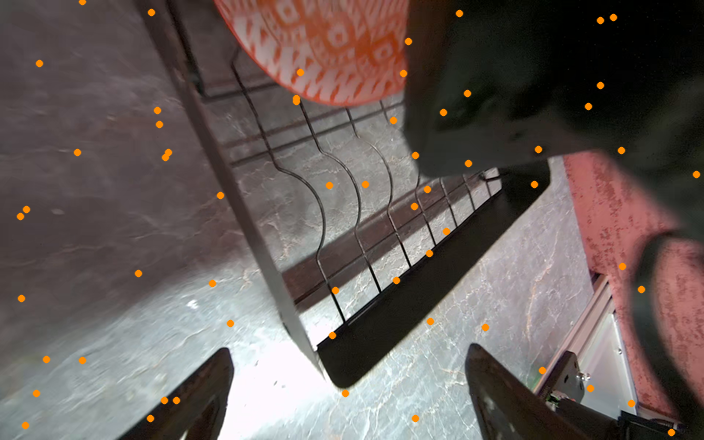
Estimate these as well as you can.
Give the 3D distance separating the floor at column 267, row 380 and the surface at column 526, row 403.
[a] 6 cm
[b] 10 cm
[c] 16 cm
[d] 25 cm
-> c
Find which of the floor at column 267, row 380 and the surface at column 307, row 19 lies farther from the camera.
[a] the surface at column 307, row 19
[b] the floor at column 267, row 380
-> b
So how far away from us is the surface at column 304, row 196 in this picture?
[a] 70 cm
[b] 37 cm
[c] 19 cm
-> c
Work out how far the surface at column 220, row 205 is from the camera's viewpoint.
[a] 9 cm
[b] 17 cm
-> b
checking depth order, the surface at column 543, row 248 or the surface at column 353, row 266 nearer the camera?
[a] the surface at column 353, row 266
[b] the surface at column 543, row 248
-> a
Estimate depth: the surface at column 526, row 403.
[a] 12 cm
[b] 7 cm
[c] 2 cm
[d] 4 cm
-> b
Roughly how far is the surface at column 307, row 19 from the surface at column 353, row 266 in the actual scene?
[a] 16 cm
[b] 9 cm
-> a
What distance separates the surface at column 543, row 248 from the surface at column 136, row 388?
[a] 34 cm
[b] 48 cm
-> b
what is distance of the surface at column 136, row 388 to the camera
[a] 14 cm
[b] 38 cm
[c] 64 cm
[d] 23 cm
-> a
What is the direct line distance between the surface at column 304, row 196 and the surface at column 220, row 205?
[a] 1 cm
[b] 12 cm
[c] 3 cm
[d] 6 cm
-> d
